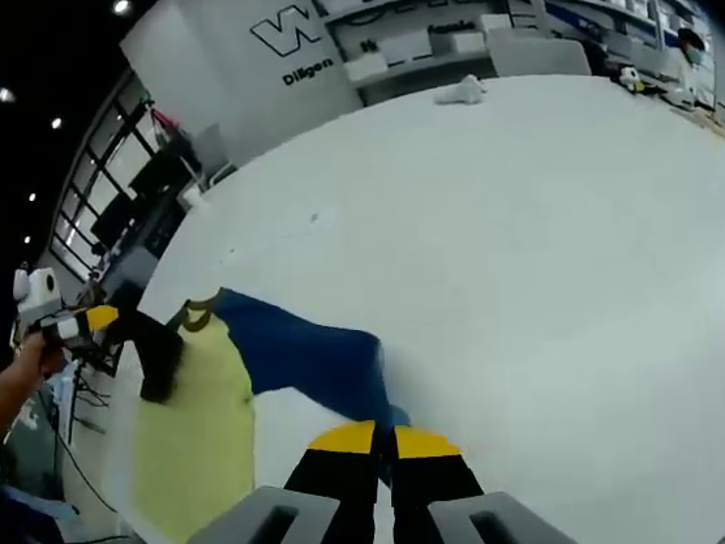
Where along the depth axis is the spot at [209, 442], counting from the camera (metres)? 0.268 m
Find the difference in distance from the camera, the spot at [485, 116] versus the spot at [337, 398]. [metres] 0.258 m
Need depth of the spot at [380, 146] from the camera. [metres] 0.562 m
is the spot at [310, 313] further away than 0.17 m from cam Yep
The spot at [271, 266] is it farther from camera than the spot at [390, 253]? Yep
